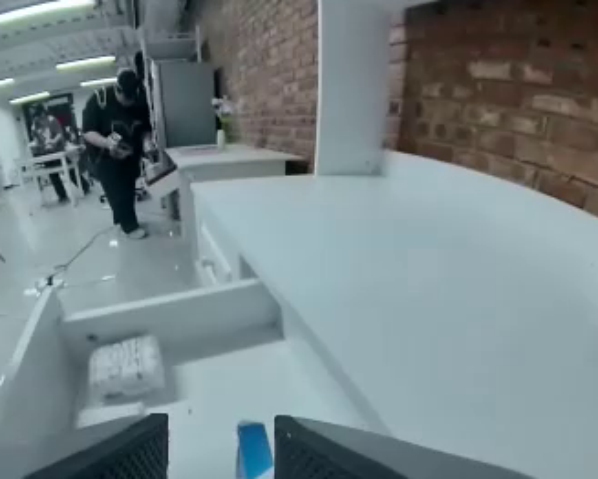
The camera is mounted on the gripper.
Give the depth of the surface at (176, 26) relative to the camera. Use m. 3.107 m
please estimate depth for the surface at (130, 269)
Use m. 1.654 m
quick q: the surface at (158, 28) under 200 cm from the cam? nope
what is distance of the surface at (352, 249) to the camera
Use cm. 35.4 cm
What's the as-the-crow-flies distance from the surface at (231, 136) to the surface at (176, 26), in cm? 237.0 cm
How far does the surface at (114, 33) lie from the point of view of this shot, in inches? 120.9 in
